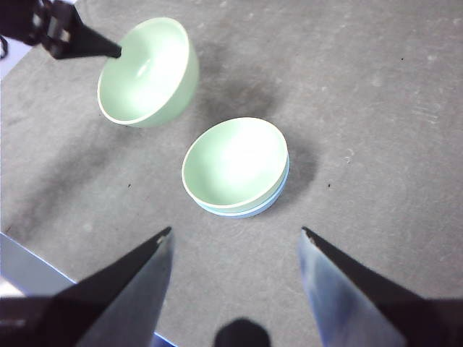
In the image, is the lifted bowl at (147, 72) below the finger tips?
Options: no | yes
no
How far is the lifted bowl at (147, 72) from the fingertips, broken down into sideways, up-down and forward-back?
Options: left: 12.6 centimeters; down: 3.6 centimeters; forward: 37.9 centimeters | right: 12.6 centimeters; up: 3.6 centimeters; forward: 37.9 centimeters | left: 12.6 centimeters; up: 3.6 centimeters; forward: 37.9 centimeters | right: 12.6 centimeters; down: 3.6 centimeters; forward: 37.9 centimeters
left: 12.6 centimeters; up: 3.6 centimeters; forward: 37.9 centimeters
